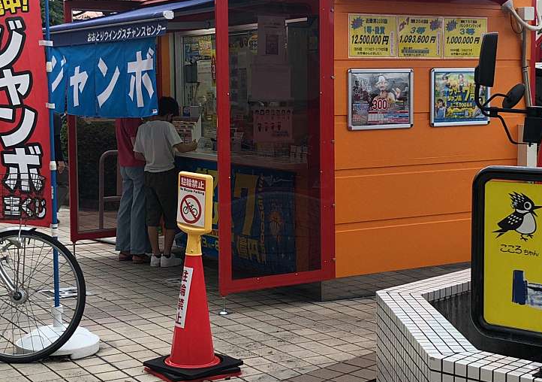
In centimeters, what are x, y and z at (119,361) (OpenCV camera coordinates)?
(-103, 116, 606)

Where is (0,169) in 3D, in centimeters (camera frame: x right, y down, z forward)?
(-181, -14, 592)

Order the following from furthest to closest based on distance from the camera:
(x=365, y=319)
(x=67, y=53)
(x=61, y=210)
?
(x=61, y=210)
(x=67, y=53)
(x=365, y=319)

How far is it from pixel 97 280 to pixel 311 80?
3002 mm

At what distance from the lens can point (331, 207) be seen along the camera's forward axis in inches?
306

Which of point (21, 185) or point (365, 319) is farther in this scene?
point (365, 319)

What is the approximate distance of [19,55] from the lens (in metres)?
5.92

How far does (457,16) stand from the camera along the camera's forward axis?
8.37 m

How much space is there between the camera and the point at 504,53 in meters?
8.74

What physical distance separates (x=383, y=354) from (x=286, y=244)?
2.92 metres

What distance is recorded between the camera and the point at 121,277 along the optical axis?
9.00 m

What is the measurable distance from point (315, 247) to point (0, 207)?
2.89m

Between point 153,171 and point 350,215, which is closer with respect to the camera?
point 350,215

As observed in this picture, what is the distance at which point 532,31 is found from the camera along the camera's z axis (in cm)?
876

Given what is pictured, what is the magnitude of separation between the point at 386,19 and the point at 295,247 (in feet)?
7.18

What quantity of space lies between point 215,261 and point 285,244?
1998 millimetres

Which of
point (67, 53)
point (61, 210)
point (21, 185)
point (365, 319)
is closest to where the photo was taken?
point (21, 185)

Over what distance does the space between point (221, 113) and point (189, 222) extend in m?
1.59

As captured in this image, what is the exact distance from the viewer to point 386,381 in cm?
486

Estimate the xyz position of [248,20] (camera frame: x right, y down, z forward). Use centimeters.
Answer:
(-19, -140, 732)

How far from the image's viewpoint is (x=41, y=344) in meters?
6.03

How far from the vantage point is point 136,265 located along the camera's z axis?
9.66m

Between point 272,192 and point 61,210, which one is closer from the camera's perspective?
point 272,192
